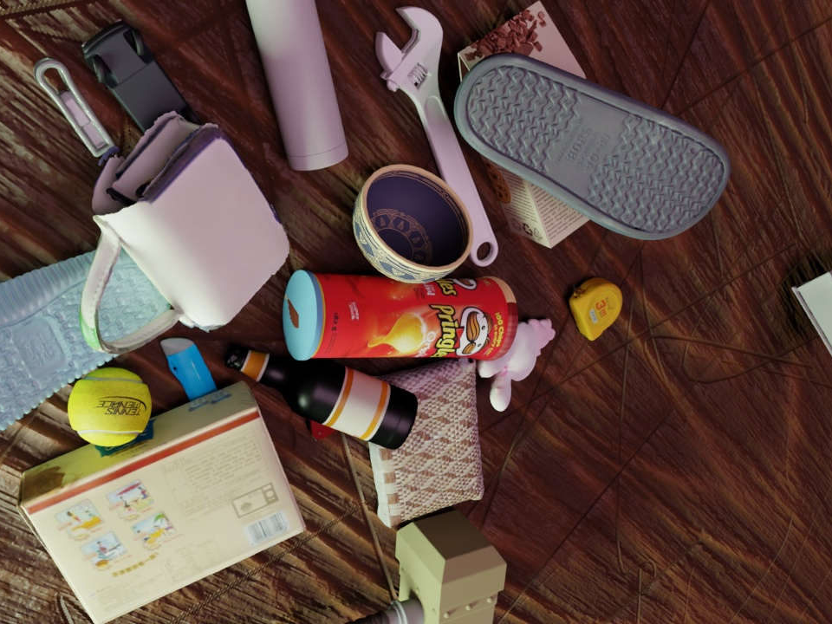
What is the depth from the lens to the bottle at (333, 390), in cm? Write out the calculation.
Opposite edges: (226, 352), (413, 424)
Real size parallel to the image plane ≈ 18.8 cm
Apparent size = √((413 - 226)² + (424 - 352)²) = 200 px
Focal length ≈ 800 px
Depth = focal length × real size / apparent size = 800 × 18.8 / 200 = 75.2 cm
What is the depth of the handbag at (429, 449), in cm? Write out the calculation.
Opposite edges: (426, 365), (426, 514)
Real size parallel to the image plane ≈ 16.1 cm
Apparent size = 514 - 365 = 149 px
Depth = focal length × real size / apparent size = 800 × 16.1 / 149 = 86.4 cm
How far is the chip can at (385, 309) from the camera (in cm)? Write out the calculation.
Opposite edges: (282, 313), (518, 313)
Real size parallel to the image plane ≈ 22.6 cm
Apparent size = 518 - 282 = 236 px
Depth = focal length × real size / apparent size = 800 × 22.6 / 236 = 76.6 cm
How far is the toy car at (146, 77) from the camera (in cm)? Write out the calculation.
Opposite edges: (119, 20), (188, 120)
Real size parallel to the image plane ≈ 9.2 cm
Apparent size = √((188 - 119)² + (120 - 20)²) = 121 px
Depth = focal length × real size / apparent size = 800 × 9.2 / 121 = 60.8 cm
